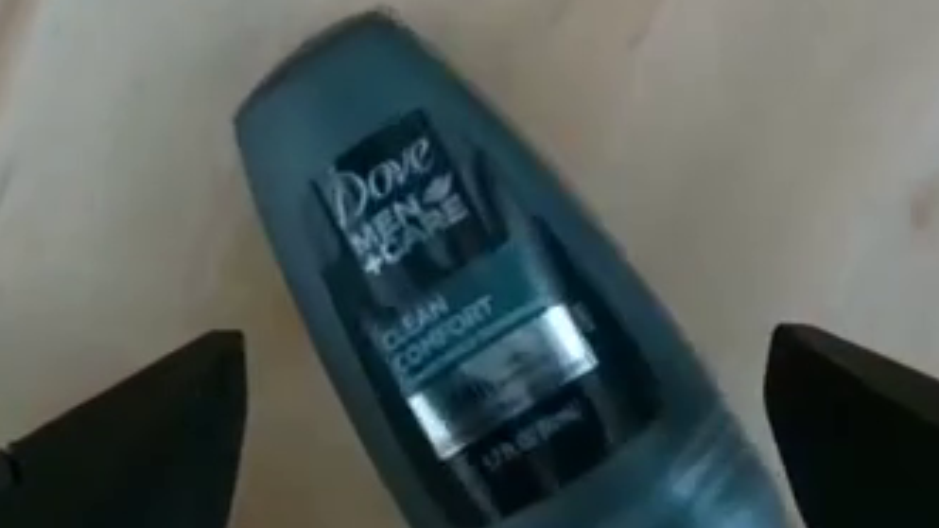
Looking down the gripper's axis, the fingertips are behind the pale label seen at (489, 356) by 6 millimetres.
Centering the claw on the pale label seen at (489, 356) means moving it 4 millimetres left and 0 millimetres up.
